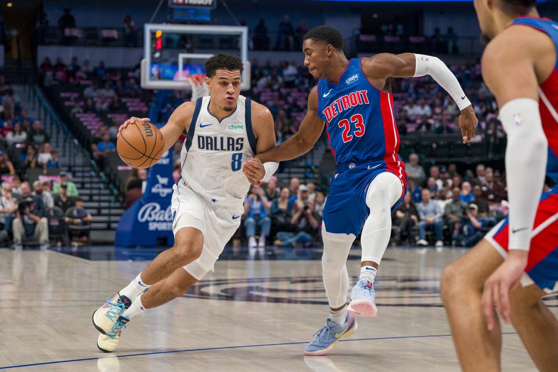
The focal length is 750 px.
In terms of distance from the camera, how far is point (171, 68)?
14070 millimetres

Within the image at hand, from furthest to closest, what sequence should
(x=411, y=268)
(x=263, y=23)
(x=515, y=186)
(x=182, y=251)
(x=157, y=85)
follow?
(x=263, y=23) > (x=157, y=85) > (x=411, y=268) > (x=182, y=251) > (x=515, y=186)

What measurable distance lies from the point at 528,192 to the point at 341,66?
2.92m

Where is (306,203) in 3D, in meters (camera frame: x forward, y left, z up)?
(15.40, -0.56, -0.36)

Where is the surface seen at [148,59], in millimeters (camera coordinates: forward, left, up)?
(13891, 2418, 2357)

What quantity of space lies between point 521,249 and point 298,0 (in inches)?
1033

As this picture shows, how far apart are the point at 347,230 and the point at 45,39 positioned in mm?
22225

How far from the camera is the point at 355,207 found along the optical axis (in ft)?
15.9

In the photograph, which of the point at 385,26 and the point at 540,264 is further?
the point at 385,26

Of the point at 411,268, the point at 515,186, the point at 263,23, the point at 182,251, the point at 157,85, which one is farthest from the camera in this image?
the point at 263,23

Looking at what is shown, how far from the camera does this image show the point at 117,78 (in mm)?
24031

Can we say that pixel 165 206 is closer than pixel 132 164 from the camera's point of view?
No

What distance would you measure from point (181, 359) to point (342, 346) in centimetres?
124

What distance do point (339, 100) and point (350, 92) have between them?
0.09 metres

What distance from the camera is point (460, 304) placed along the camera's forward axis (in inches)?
100

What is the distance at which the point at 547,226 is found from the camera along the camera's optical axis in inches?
99.4

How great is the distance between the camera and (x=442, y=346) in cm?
504

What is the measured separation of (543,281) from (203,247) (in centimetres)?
303

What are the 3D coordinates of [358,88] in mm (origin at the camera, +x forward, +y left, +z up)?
(4980, -529, 649)

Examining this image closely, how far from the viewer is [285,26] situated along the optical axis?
27.8 meters

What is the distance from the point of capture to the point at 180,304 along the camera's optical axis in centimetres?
706

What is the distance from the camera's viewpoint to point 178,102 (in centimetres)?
1831

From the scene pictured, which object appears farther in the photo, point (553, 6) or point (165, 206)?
point (553, 6)
